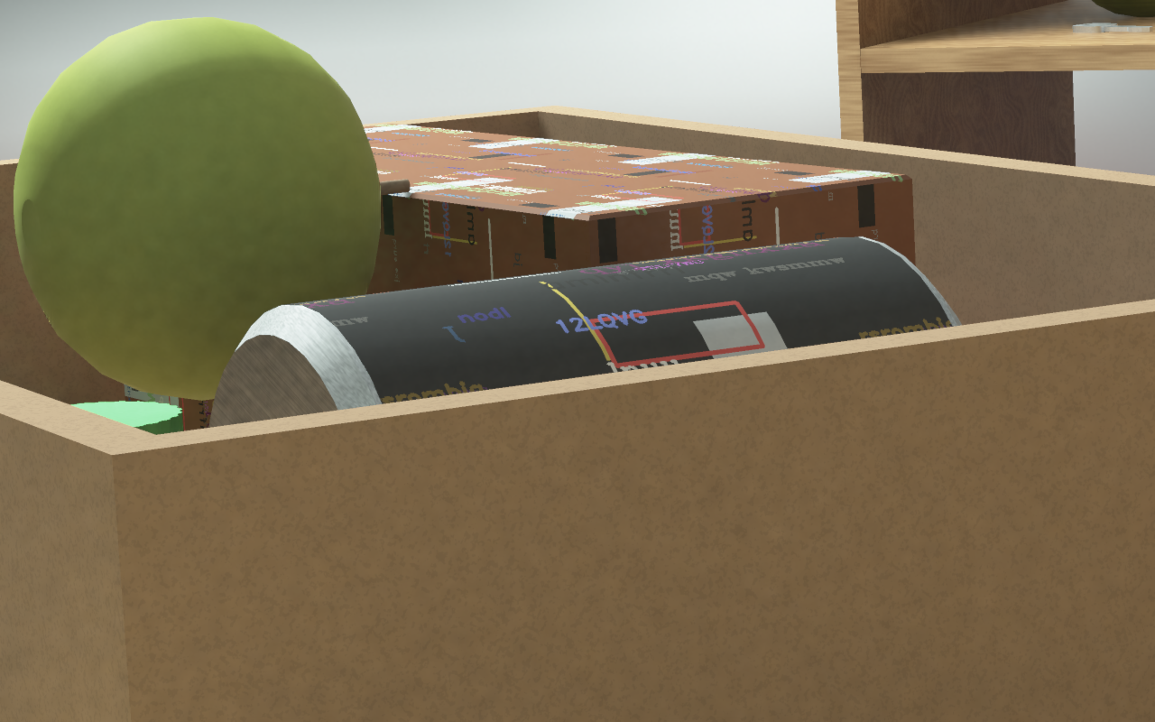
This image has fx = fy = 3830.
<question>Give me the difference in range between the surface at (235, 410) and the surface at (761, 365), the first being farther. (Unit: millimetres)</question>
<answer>83 millimetres.</answer>
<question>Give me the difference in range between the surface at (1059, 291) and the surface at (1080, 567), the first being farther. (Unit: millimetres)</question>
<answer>183 millimetres.</answer>
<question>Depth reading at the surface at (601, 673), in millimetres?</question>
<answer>512 millimetres.</answer>
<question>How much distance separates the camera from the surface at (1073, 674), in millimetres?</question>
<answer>549 millimetres.</answer>
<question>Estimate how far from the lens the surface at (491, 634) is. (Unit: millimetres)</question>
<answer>504 millimetres.</answer>
